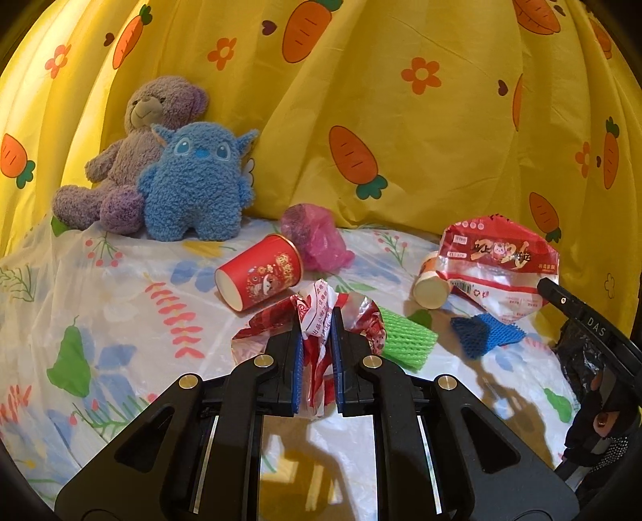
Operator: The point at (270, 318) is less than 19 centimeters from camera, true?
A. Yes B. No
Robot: A
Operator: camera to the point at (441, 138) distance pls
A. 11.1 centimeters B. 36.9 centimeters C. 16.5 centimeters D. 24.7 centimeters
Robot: B
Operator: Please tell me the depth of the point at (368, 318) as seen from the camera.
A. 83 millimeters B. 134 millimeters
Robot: B
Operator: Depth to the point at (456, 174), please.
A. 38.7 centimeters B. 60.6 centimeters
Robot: A
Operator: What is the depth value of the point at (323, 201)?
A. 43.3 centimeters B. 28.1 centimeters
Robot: A
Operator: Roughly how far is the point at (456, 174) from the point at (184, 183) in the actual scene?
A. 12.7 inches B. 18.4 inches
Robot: B
